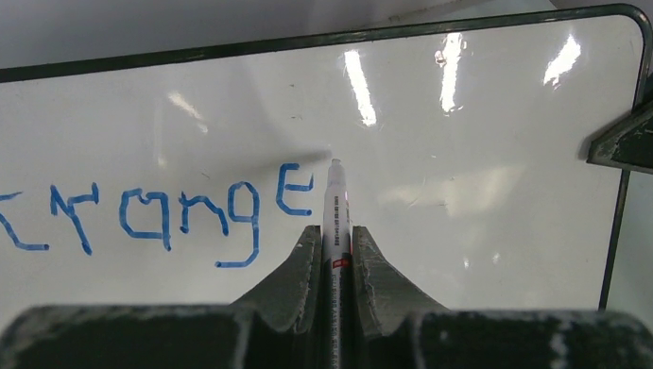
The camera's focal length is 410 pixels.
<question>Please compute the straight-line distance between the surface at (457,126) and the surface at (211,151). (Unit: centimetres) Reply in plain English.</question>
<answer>The segment joining the surface at (457,126) and the surface at (211,151) has a length of 12.9 centimetres.</answer>
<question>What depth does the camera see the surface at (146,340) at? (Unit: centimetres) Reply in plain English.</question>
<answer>The surface at (146,340) lies at roughly 3.4 centimetres from the camera.</answer>
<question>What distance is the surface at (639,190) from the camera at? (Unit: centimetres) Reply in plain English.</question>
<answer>The distance between the camera and the surface at (639,190) comes out to 45.7 centimetres.</answer>
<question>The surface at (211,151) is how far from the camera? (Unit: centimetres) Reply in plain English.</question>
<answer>In this image, the depth of the surface at (211,151) is roughly 20.2 centimetres.</answer>
